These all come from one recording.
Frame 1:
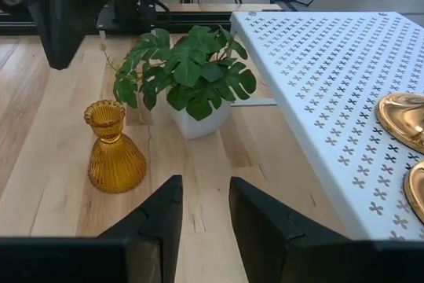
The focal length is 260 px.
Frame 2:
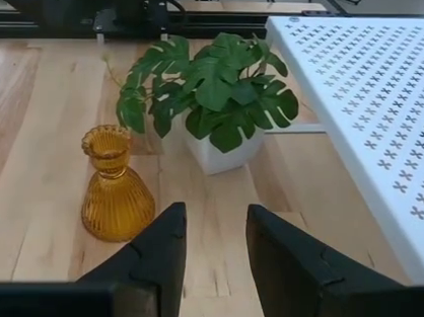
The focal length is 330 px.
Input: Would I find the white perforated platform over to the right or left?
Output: Right
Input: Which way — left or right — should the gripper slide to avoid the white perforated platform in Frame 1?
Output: Left
